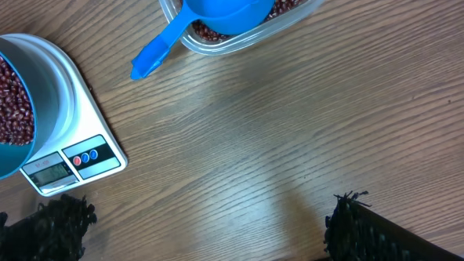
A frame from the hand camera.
hand move to the small blue scoop (cm; use signs: + is right and up and forward) ... 1.6, 7.1, 18.6
TCP lateral offset to the scale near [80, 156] (cm; use signs: + is right) ... -18.5
fingers to the scale forward along the gripper's axis (cm) ... 22.8
